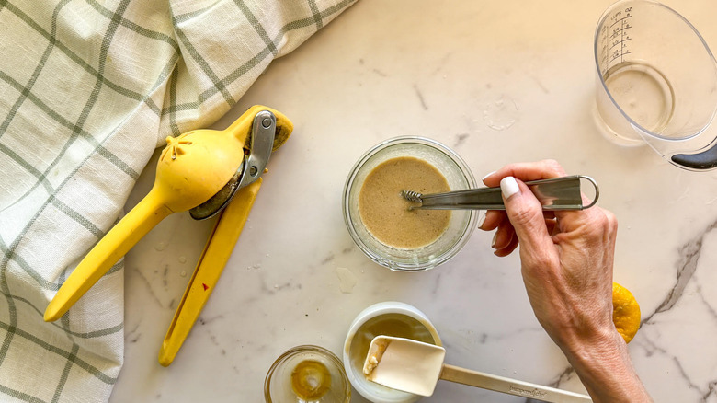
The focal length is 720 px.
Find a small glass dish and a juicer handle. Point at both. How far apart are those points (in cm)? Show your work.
Small glass dish: at (457, 216), depth ≈ 53.1 cm
Juicer handle: at (209, 270), depth ≈ 54.0 cm
Difference across the image ≈ 18.9 cm
Depth difference = 54.0 - 53.1 = 0.9 cm
Total distance = √(difference across the image² + depth difference²) = √(18.9² + 0.9²) = 18.9 cm
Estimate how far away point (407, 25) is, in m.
0.552
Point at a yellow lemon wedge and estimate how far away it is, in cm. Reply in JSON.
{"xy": [625, 312], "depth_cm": 53.8}
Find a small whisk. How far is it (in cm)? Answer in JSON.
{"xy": [495, 199], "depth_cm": 44.2}
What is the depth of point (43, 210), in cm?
50.8
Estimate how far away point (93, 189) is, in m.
0.512
